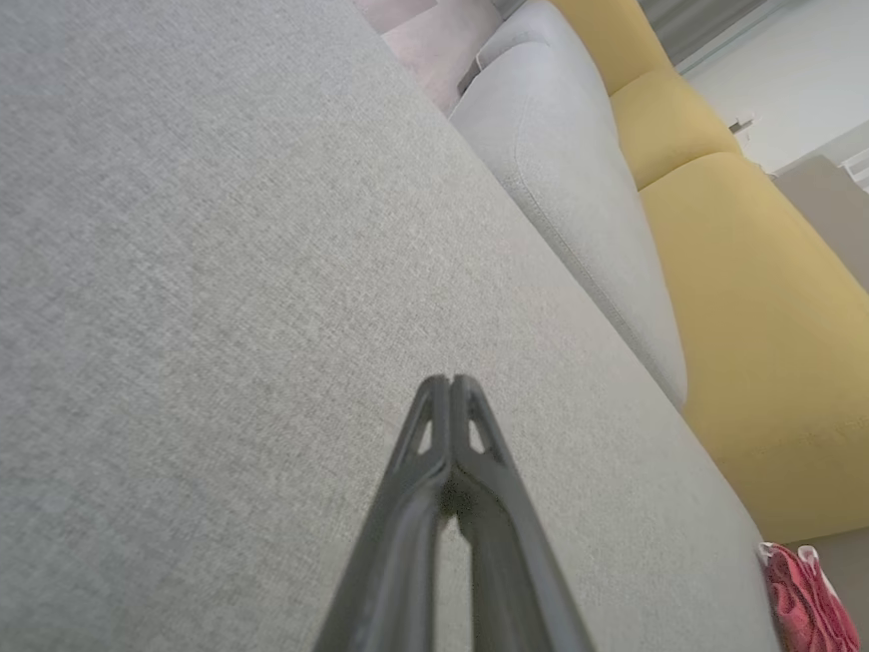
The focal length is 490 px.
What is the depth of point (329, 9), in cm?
31.7
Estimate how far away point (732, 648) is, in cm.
35.7
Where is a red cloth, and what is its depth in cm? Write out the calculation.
Location: (818, 629)
Endpoints: (781, 630), (841, 606)
Size in the image = √((841 − 781)² + (630 − 606)²) = 65 px
Real size ≈ 6.4 cm
Distance = focal length × real size / size in the image = 490 × 6.4 / 65 = 48.2 cm
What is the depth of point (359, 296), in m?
0.205
